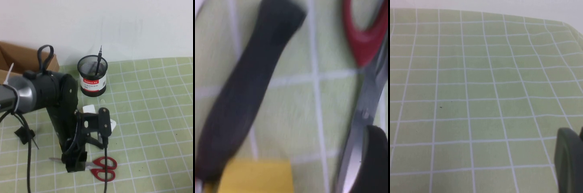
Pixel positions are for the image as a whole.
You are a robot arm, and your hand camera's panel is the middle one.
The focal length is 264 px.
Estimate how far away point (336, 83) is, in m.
0.156
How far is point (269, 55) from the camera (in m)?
0.140
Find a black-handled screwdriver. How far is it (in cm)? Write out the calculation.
Pixel: (248, 97)
Edges: (227, 81), (263, 98)
Size in the image = √((263 − 227)² + (98 − 81)²) = 40 px
True size ≈ 2.1 cm
Depth = focal length × true size ÷ size in the image = 264 × 2.1 ÷ 40 = 13.9 cm
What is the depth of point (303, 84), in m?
0.152
